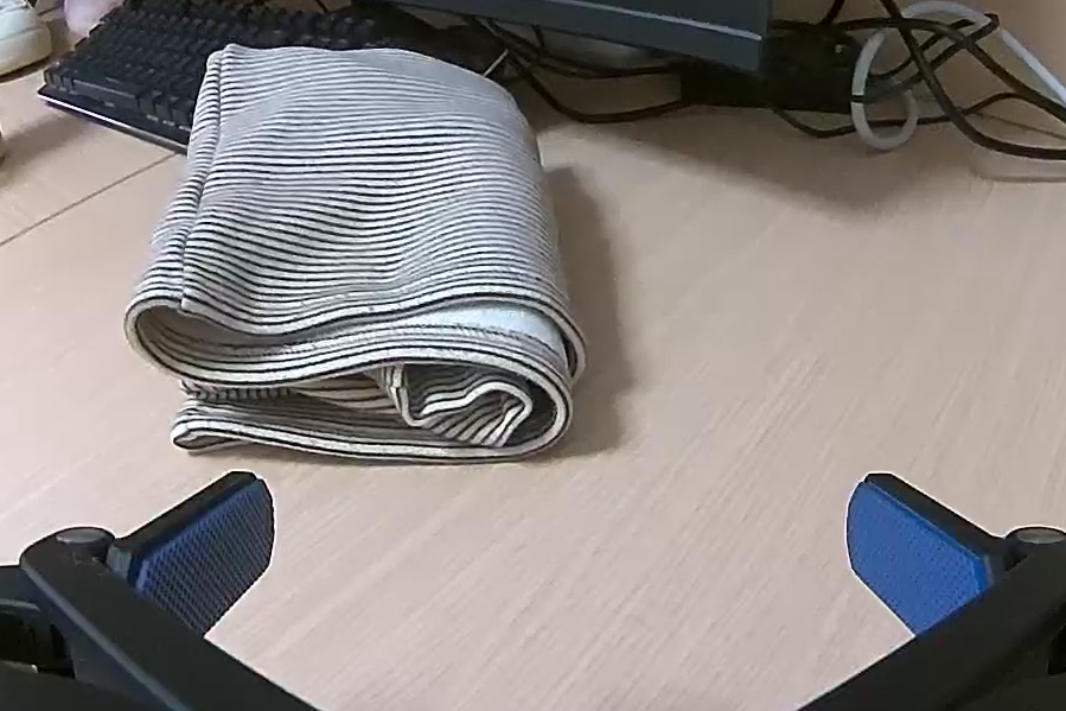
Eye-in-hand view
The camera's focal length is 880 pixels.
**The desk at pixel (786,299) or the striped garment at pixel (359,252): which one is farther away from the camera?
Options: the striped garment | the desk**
the desk

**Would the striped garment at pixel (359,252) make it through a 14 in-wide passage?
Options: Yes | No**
Yes

